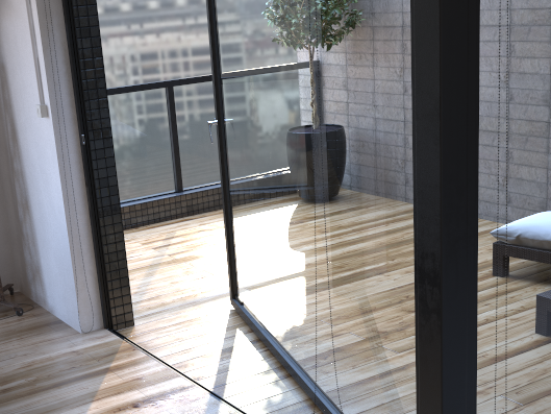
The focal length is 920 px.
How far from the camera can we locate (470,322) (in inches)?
105

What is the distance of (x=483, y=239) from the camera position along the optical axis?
2.70 meters

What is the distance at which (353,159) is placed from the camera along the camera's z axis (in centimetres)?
317

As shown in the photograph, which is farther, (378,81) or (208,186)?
(208,186)

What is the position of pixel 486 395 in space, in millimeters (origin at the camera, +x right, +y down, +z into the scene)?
(649, 579, 2828)

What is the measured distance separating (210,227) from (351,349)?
3676 mm

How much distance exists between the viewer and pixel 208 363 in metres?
4.42

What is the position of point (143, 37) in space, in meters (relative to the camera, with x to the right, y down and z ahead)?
(-5.94, -7.56, 42.01)

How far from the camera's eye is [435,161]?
2.52 meters

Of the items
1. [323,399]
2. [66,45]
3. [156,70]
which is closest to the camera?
[323,399]

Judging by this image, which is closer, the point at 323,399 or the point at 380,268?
the point at 380,268

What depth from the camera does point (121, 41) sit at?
137 feet

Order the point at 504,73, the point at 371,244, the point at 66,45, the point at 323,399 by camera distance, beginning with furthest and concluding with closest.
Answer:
the point at 66,45 > the point at 323,399 > the point at 371,244 > the point at 504,73

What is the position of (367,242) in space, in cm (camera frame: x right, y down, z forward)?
(31, 12, 314)

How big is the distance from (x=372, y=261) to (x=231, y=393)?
126 centimetres

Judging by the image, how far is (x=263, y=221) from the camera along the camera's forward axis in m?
4.37

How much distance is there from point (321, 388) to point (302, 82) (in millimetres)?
1253

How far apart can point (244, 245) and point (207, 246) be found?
1.72 m

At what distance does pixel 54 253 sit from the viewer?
16.2 ft

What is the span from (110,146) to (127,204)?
2377mm

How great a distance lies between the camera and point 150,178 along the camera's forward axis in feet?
23.9

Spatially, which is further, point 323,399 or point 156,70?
point 156,70

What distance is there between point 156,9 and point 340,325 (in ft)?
131
